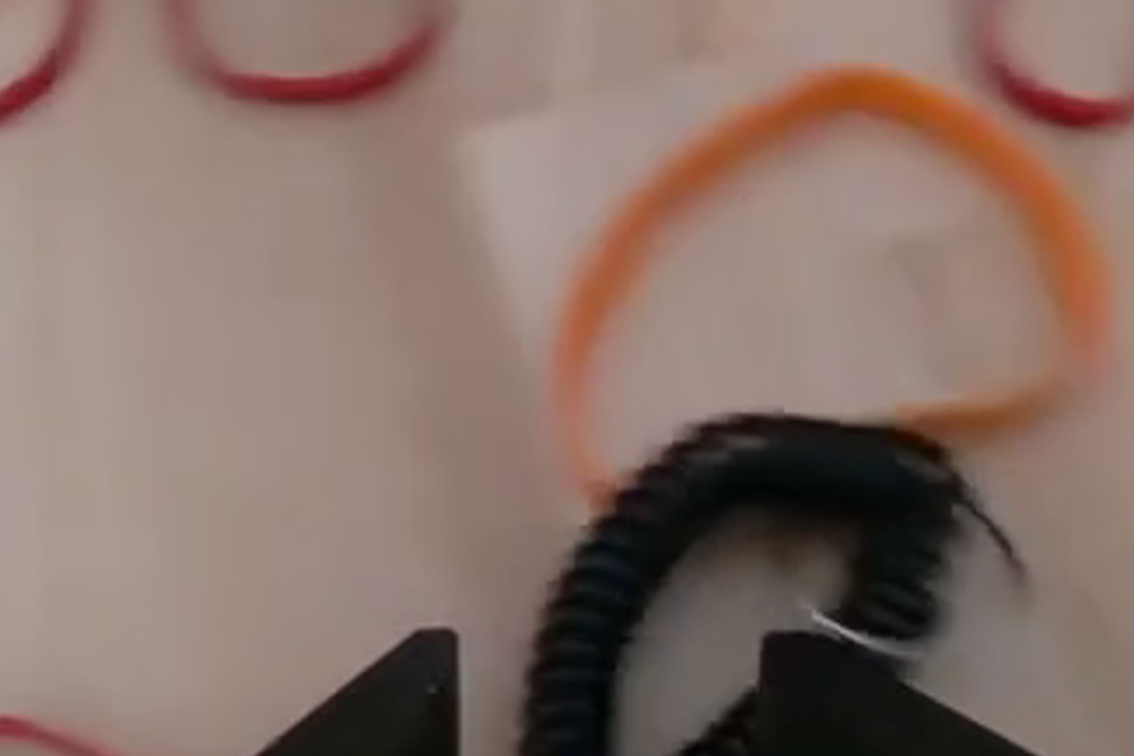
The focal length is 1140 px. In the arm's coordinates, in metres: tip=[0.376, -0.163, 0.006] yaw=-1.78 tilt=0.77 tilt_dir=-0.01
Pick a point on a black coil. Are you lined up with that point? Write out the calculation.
Black coil: pixel (866, 477)
Where the gripper would land if it went straight down: (627, 709)
Gap right in the picture ≈ 0.026 m
Gap up in the picture ≈ 0.023 m
Picture right, in the arm's axes = (cos(yaw), sin(yaw)) = (cos(-1.78), sin(-1.78)) = (-0.208, -0.978)
Picture up, in the arm's axes = (-sin(yaw), cos(yaw)) = (0.978, -0.208)
Move = gap right × picture right + gap up × picture up = 0.026 × (-0.208, -0.978) + 0.023 × (0.978, -0.208) = (0.017, -0.030) m
Goal = tip + move = (0.376, -0.163) + (0.017, -0.030) = (0.393, -0.193) m
Distance to move = √(0.017² + (-0.030)²) = 0.034 m
Lined up (within 0.02 m)? 0.034 ≥ 0.02, so no
